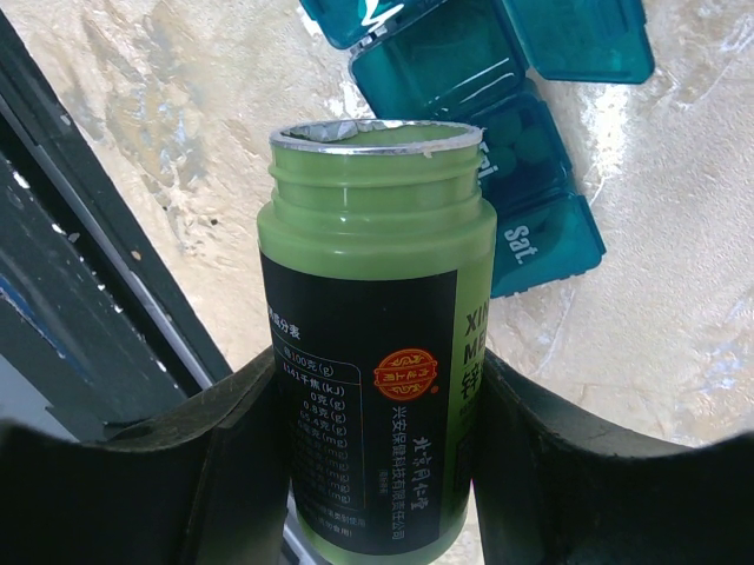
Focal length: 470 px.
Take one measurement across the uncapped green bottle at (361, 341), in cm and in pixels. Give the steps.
Real size ≈ 4.6 cm
Edges: (273, 341), (484, 341)
Size in the image = 484 - 273 = 211 px
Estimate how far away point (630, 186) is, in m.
0.14
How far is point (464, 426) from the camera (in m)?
0.10
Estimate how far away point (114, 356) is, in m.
0.26
